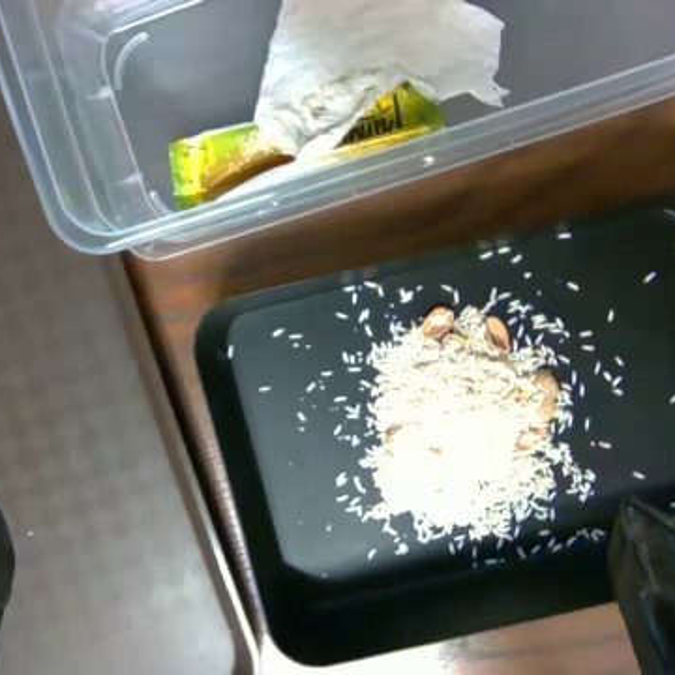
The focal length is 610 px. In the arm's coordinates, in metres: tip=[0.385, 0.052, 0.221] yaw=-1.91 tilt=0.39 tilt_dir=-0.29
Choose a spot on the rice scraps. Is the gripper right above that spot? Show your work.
Rice scraps: at (464, 422)
Spot straight below the gripper: (308, 384)
Gap right in the picture ≈ 0.082 m
Gap up in the picture ≈ -0.020 m
Picture right, in the arm's axes = (cos(yaw), sin(yaw)) = (cos(-1.91), sin(-1.91)) = (-0.333, -0.943)
Picture up, in the arm's axes = (-sin(yaw), cos(yaw)) = (0.943, -0.333)
Move = gap right × picture right + gap up × picture up = 0.082 × (-0.333, -0.943) + (-0.020) × (0.943, -0.333) = (-0.046, -0.071) m
New position = tip + move = (0.385, 0.052) + (-0.046, -0.071) = (0.339, -0.019) m
Distance to move = √((-0.046)² + (-0.071)²) = 0.085 m
Lined up (within 0.02 m)? 0.085 ≥ 0.02, so no
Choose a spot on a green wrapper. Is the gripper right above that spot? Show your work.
Green wrapper: at (267, 158)
Spot straight below the gripper: (308, 384)
Gap right in the picture ≈ -0.022 m
Gap up in the picture ≈ 0.112 m
Picture right, in the arm's axes = (cos(yaw), sin(yaw)) = (cos(-1.91), sin(-1.91)) = (-0.333, -0.943)
Picture up, in the arm's axes = (-sin(yaw), cos(yaw)) = (0.943, -0.333)
Move = gap right × picture right + gap up × picture up = -0.022 × (-0.333, -0.943) + 0.112 × (0.943, -0.333) = (0.113, -0.017) m
New position = tip + move = (0.385, 0.052) + (0.113, -0.017) = (0.498, 0.035) m
Distance to move = √(0.113² + (-0.017)²) = 0.114 m
Lined up (within 0.02 m)? 0.114 ≥ 0.02, so no
